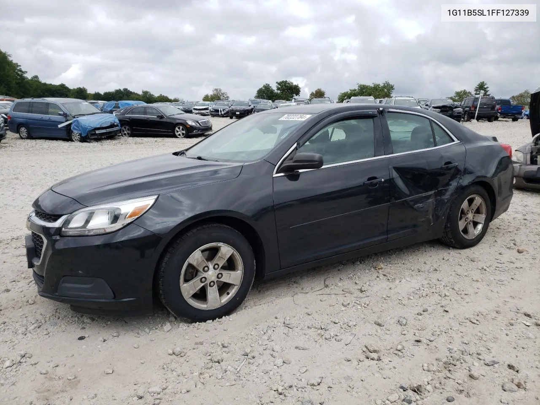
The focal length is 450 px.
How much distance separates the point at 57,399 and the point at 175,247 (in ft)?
3.62

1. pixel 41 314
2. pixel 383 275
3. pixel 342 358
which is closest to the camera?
pixel 342 358

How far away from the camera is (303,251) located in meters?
3.58

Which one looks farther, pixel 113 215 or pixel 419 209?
pixel 419 209

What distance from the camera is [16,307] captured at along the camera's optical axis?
3588 mm

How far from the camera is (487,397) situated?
2441mm

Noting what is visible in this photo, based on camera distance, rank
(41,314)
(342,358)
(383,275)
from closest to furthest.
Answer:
(342,358)
(41,314)
(383,275)

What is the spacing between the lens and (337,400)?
2.45m

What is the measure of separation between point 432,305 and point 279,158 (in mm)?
1656

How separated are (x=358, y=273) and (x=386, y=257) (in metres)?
0.53

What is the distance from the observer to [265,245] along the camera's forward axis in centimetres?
338

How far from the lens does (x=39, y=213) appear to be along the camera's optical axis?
3246 millimetres

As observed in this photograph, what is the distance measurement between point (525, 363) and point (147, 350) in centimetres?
239

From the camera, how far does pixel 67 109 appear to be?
17156 millimetres

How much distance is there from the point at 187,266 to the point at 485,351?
2023 millimetres

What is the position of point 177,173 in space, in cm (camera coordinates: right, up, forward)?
(-70, 22, 343)

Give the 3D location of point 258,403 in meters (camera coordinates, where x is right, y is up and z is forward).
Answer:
(-0.06, -1.09, 2.43)

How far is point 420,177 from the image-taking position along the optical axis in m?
4.15

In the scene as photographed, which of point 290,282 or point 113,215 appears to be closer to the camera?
point 113,215

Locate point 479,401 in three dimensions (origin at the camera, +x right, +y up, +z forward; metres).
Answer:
(1.12, -1.07, 2.41)

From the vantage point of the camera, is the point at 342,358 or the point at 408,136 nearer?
the point at 342,358

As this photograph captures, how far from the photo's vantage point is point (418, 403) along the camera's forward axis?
2408 mm

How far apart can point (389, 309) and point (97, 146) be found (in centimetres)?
1463
